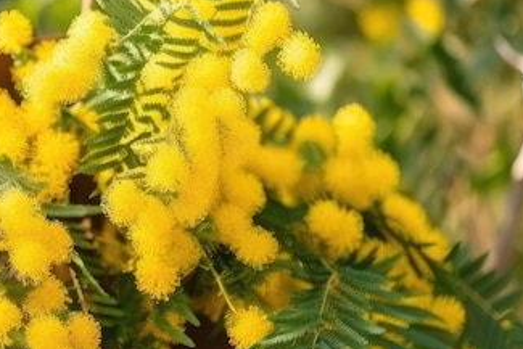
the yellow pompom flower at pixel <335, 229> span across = 1.4 cm
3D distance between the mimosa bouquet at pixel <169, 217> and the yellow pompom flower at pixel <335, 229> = 6.7 cm
